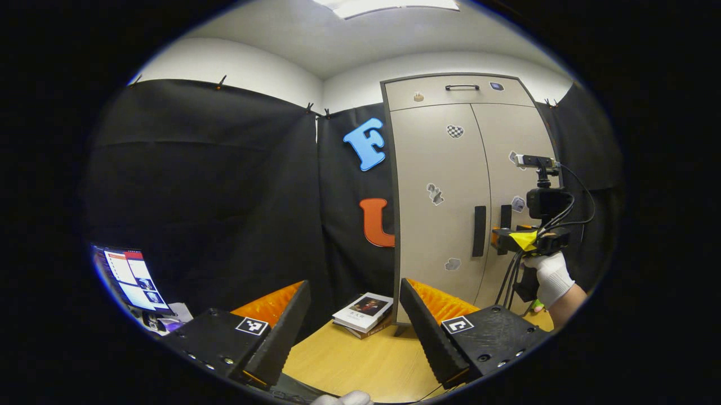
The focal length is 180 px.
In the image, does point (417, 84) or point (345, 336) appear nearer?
point (417, 84)

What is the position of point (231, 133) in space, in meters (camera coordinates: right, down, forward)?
(-0.605, -0.386, 0.641)

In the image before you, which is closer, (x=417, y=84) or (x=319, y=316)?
(x=417, y=84)

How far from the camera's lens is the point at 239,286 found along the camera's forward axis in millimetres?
628

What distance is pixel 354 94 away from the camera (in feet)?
4.584

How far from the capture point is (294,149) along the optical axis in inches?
37.26

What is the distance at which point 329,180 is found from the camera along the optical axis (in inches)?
42.43

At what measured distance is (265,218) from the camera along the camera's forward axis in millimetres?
798

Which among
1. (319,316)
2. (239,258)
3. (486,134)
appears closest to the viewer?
(486,134)

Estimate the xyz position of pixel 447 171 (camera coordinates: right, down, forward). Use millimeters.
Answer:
(230, -98, 419)

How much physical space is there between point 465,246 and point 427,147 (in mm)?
315

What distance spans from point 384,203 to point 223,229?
80.8 centimetres

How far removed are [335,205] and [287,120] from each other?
0.663 meters

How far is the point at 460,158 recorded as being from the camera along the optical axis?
1.318 ft

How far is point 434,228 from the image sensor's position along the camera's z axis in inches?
17.40

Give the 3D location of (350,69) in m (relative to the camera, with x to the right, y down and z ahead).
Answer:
(-0.084, -1.641, 1.406)

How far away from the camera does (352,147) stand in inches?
40.56

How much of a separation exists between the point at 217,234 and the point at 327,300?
2.705 feet

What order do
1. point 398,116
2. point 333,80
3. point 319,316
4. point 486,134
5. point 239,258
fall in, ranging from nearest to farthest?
point 486,134 → point 398,116 → point 239,258 → point 319,316 → point 333,80

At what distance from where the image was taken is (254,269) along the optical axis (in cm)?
71.2

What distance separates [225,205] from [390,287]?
100.0 centimetres

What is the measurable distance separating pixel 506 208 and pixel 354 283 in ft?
3.188

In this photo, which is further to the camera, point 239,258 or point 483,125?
point 239,258
